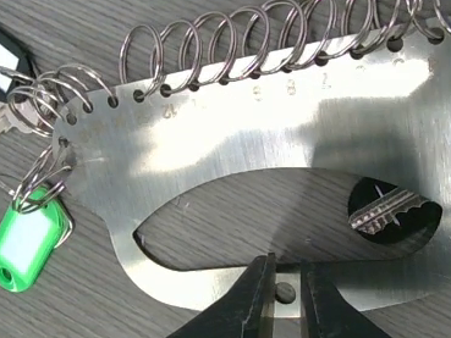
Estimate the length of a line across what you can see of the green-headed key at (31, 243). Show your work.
Real span ≈ 2.2 cm
Opposite edges: (1, 222), (48, 256)
Span in pixels = √((48 − 1)² + (256 − 222)²) = 58 px
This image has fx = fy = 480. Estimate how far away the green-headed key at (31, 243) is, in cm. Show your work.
Depth = focal length × real span ÷ span in pixels = 480 × 2.2 ÷ 58 = 18.2 cm
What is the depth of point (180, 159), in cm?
15.4
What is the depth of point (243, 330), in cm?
9.0
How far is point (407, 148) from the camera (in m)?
0.133
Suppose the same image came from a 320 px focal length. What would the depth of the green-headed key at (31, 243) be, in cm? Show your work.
Depth = focal length × real span ÷ span in pixels = 320 × 2.2 ÷ 58 = 12.1 cm
